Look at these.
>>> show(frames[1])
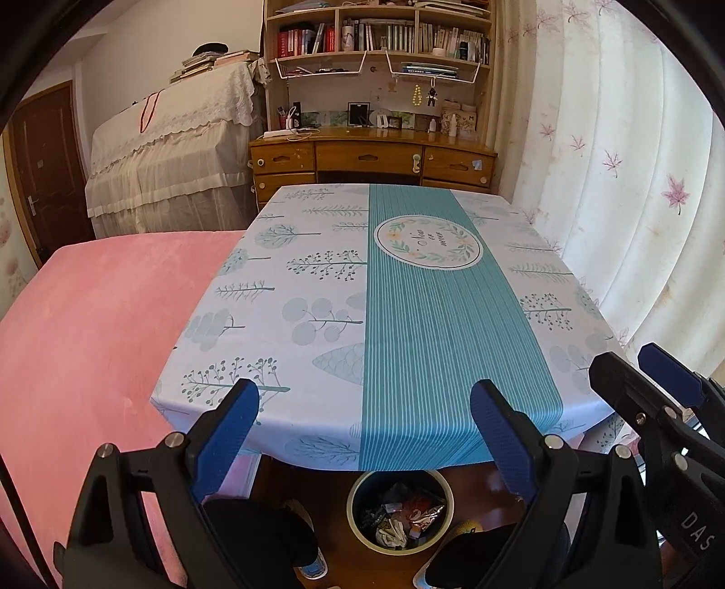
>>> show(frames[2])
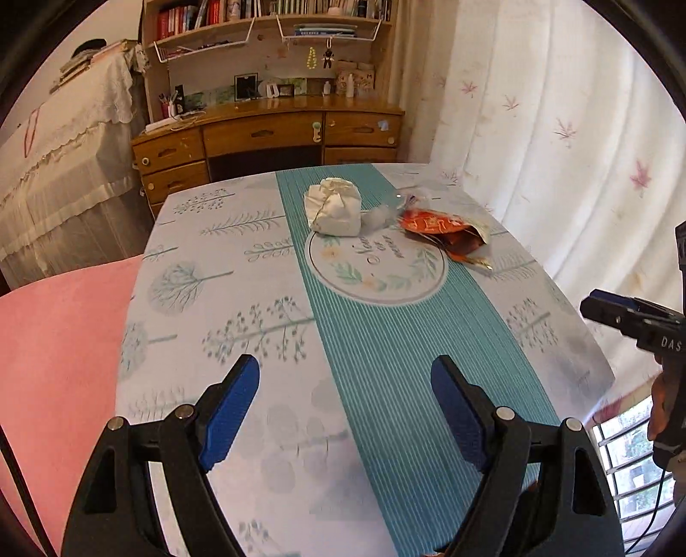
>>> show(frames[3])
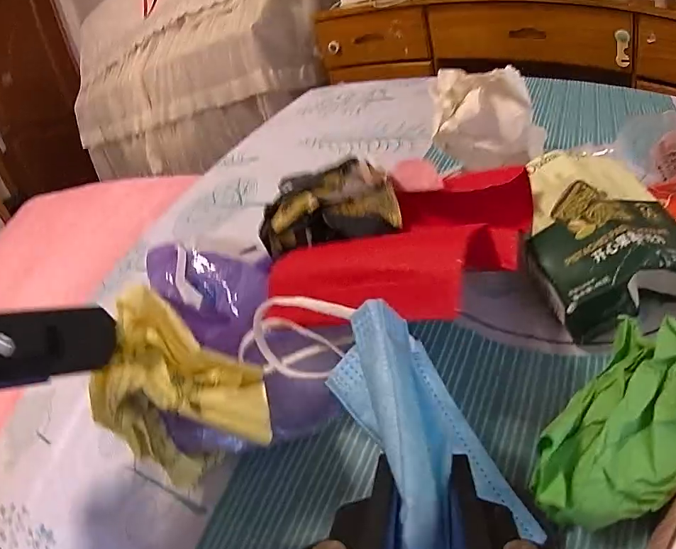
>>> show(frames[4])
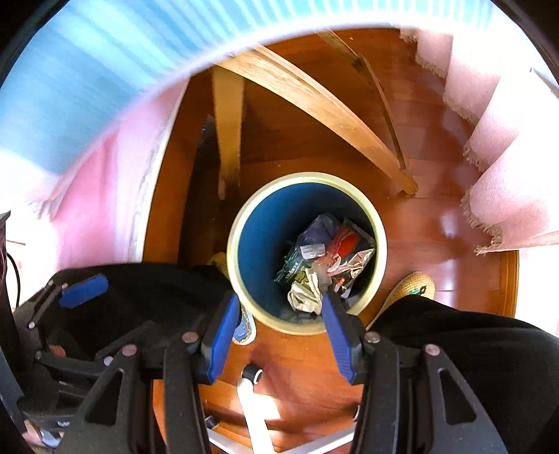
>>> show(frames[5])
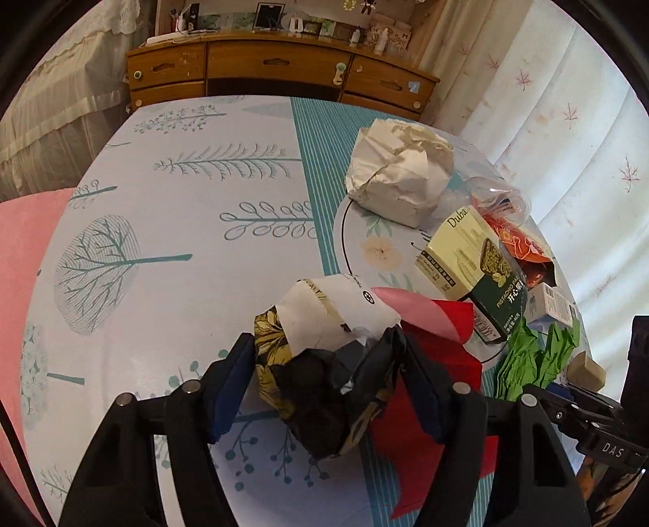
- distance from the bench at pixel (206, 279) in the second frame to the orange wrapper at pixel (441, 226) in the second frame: 34.6cm
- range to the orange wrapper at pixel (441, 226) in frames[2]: 37.5cm
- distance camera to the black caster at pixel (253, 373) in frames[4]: 50.2cm
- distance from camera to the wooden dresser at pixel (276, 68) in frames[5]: 61.7cm
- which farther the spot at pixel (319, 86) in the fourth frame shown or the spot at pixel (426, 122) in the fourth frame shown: The spot at pixel (426, 122) in the fourth frame shown
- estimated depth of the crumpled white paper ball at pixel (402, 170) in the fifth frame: 15.0cm
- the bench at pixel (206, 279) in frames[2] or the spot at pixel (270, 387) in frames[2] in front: The spot at pixel (270, 387) in frames[2]
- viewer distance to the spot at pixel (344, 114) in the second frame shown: 88.9cm
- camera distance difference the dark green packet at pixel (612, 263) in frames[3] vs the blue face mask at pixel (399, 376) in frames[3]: 5.4cm
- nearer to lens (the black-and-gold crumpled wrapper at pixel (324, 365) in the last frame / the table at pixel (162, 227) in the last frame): The black-and-gold crumpled wrapper
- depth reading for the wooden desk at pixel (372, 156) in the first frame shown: 112.6cm
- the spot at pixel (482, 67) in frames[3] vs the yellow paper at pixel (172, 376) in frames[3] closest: The yellow paper at pixel (172, 376) in frames[3]
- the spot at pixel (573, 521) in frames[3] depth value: 10.2cm
